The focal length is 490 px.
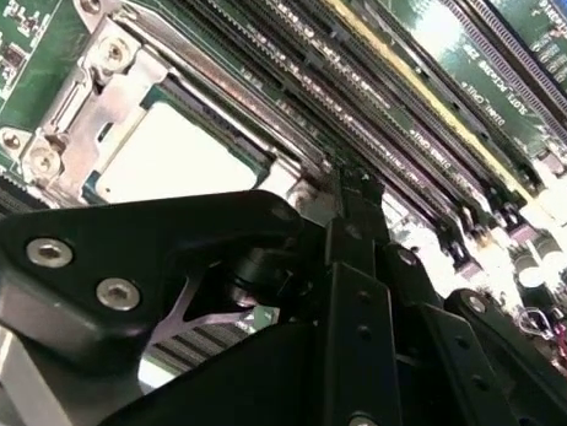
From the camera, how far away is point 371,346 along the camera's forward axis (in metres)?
0.081

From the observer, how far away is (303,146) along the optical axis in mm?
153

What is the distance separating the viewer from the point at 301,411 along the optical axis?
71mm

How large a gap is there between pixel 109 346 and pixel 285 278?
0.160 ft

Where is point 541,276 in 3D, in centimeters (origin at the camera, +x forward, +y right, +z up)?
(16.1, 8.9, -2.2)

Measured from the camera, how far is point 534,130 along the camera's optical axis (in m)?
0.142

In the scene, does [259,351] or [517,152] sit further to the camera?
[517,152]

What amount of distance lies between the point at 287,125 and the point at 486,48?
0.196 feet

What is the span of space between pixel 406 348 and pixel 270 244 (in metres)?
0.037

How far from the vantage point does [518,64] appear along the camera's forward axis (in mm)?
126

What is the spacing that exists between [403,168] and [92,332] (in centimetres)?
10.9

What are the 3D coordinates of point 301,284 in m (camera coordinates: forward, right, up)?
(0.113, 0.004, -0.017)

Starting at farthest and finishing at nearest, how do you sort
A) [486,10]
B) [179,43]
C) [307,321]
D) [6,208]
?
1. [6,208]
2. [179,43]
3. [486,10]
4. [307,321]

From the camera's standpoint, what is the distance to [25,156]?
162 mm

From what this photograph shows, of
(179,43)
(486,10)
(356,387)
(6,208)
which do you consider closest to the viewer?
(356,387)

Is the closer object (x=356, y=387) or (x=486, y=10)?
(x=356, y=387)

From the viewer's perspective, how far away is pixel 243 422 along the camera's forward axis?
0.067 m

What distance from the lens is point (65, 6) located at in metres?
0.138

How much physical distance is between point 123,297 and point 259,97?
0.282 ft

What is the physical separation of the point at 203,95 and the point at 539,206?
0.103m

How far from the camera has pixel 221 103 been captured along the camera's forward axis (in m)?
0.146

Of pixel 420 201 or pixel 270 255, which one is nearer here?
pixel 270 255

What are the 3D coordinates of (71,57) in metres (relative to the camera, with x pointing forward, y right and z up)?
(0.146, -0.062, 0.045)
